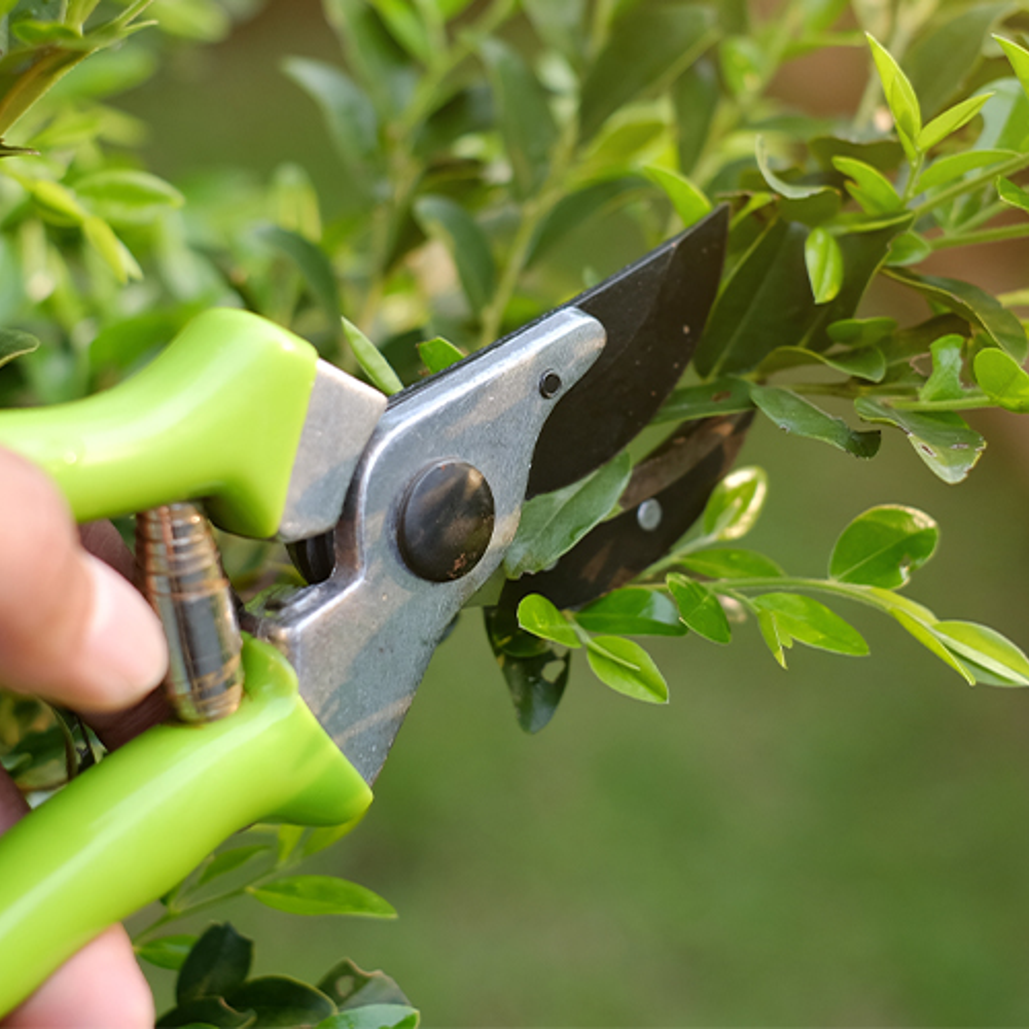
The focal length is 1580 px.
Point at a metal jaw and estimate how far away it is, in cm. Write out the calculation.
Pixel: (369, 564)
Opposite edges: (320, 717), (558, 313)
Span in the image = sqrt((558 - 320)^2 + (717 - 313)^2) = 469 px
Physical span: about 6.4 cm
Depth = focal length * physical span / span in the image = 1580 * 6.4 / 469 = 21.6 cm
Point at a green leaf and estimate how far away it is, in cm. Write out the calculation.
Pixel: (760, 303)
Opposite edges: (715, 375), (805, 227)
Span in the image = sqrt((805 - 715)^2 + (375 - 227)^2) = 173 px
Physical span: about 2.5 cm
Depth = focal length * physical span / span in the image = 1580 * 2.5 / 173 = 22.8 cm
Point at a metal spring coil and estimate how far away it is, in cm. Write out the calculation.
Pixel: (192, 612)
Opposite edges: (167, 505), (215, 719)
Span in the image = sqrt((215 - 167)^2 + (719 - 505)^2) = 219 px
Physical span: about 2.7 cm
Depth = focal length * physical span / span in the image = 1580 * 2.7 / 219 = 19.5 cm
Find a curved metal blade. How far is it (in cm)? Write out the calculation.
Pixel: (632, 352)
Opposite edges: (536, 494), (723, 208)
Span in the image = sqrt((723 - 536)^2 + (494 - 208)^2) = 342 px
Physical span: about 4.9 cm
Depth = focal length * physical span / span in the image = 1580 * 4.9 / 342 = 22.6 cm
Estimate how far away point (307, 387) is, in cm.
19.7
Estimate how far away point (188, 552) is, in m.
0.19
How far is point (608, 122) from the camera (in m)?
0.28
